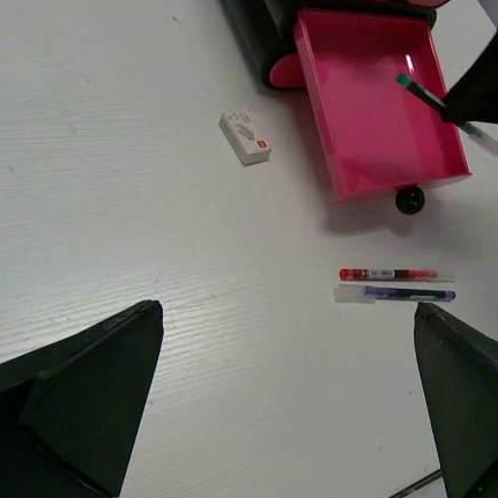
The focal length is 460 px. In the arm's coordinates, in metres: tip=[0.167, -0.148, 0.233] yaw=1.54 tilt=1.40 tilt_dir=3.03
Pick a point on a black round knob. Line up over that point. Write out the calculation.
Black round knob: at (409, 199)
Going straight down, the gripper lands at: (170, 419)
Offset right in the picture: about 0.195 m
Offset up in the picture: about 0.216 m
Picture right, in the arm's axes = (cos(yaw), sin(yaw)) = (cos(1.54), sin(1.54)) = (0.031, 1.000)
Picture up, in the arm's axes = (-sin(yaw), cos(yaw)) = (-1.000, 0.031)
Move = offset right * picture right + offset up * picture up = 0.195 * (0.031, 1.000) + 0.216 * (-1.000, 0.031) = (-0.210, 0.202) m
New position = tip + move = (0.167, -0.148) + (-0.210, 0.202) = (-0.043, 0.054) m
Length of the move = sqrt((-0.210)^2 + 0.202^2) = 0.291 m
Lined up before moving (within 0.02 m)? 0.291 >= 0.02, so no
